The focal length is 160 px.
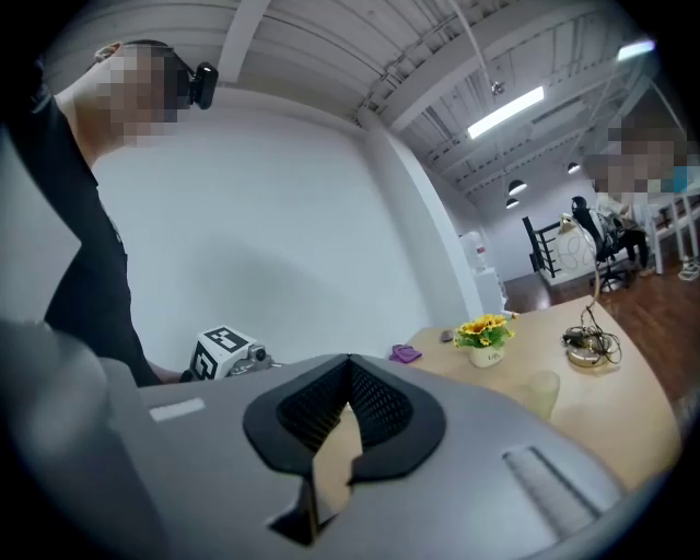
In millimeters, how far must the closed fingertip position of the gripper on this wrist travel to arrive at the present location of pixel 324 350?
603

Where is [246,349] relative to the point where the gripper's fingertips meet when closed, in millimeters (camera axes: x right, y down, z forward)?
(-138, 48, 91)

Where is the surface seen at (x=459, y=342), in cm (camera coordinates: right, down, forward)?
(39.2, 23.8, 51.0)

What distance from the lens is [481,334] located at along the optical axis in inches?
17.10

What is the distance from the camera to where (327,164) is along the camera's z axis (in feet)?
3.286

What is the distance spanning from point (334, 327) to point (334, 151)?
125.8 centimetres

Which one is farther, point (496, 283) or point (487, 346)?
point (496, 283)

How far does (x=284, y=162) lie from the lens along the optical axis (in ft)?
2.607

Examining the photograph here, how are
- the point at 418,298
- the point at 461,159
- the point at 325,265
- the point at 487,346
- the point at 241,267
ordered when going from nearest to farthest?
the point at 487,346 → the point at 241,267 → the point at 325,265 → the point at 418,298 → the point at 461,159

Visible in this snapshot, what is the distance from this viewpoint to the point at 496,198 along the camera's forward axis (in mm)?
3815

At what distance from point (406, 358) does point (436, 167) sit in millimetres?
3416

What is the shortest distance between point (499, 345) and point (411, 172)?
140.4 centimetres

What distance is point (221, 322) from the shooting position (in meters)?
0.456

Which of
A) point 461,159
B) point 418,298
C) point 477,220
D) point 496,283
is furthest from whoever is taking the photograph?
point 477,220

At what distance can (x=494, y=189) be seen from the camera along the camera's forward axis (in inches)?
148.49

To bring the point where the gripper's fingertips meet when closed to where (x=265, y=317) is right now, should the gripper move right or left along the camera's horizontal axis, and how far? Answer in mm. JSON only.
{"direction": "left", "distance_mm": 303}

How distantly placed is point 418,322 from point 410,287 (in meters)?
0.251

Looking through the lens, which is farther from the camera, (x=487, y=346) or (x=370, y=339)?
(x=370, y=339)

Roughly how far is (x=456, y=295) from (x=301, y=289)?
108.6 centimetres

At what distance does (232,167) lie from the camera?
0.603 meters

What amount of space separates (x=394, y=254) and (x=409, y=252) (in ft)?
0.718

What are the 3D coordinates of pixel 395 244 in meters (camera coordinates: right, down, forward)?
(0.324, -0.238, 1.173)

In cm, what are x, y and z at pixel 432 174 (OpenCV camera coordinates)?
(146.3, -184.2, 251.5)

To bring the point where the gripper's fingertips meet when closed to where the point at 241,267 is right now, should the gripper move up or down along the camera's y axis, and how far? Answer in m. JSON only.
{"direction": "up", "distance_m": 0.088}

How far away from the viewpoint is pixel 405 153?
1353 mm

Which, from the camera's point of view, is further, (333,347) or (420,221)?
(420,221)

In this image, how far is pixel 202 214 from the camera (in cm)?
49.2
